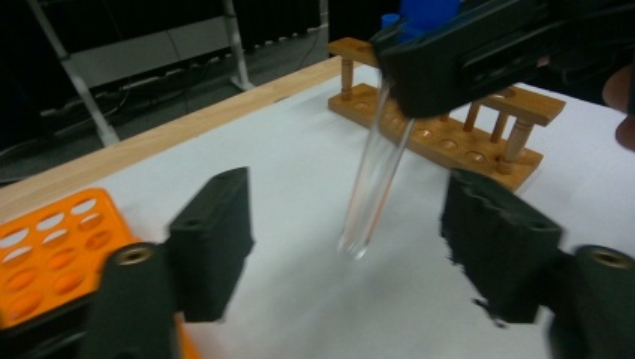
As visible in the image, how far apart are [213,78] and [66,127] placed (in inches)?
32.32

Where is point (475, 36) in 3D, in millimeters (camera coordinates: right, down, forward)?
(42, -38, 85)

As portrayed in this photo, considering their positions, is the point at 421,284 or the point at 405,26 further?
the point at 421,284

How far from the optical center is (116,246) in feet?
0.706

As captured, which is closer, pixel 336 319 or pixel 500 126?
pixel 336 319

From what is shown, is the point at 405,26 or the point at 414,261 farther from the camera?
the point at 414,261

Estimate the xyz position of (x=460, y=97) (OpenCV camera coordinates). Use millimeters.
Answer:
(41, -23, 91)

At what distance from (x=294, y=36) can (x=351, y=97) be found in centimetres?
230.5

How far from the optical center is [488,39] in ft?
0.280

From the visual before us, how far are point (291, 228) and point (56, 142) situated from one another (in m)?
1.800

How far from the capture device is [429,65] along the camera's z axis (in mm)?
86

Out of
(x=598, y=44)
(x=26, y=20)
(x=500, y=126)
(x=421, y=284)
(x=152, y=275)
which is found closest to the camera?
(x=152, y=275)

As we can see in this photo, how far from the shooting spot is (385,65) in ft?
0.305

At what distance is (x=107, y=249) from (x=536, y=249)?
238 mm

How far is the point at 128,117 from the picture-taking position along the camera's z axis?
1.691 meters

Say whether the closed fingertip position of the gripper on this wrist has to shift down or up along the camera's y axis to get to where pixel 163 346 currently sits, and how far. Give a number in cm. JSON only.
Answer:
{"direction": "down", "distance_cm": 1.8}

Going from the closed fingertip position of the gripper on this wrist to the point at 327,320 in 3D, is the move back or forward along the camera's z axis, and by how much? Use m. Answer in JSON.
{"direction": "forward", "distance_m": 0.108}

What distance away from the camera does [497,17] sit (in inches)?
3.27

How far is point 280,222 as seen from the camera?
0.944ft

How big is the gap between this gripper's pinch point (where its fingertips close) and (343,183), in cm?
21.1

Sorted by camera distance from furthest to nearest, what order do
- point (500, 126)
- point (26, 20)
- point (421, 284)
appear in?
1. point (26, 20)
2. point (500, 126)
3. point (421, 284)

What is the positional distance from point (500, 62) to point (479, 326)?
0.624 feet

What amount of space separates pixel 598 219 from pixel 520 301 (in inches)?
11.23

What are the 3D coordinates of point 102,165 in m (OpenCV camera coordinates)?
(-0.262, -0.018, 0.396)

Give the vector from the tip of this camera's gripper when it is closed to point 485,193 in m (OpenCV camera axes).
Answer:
(0.031, -0.003, -0.033)

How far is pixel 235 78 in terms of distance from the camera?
1.904 metres

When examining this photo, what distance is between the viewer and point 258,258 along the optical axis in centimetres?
26.1
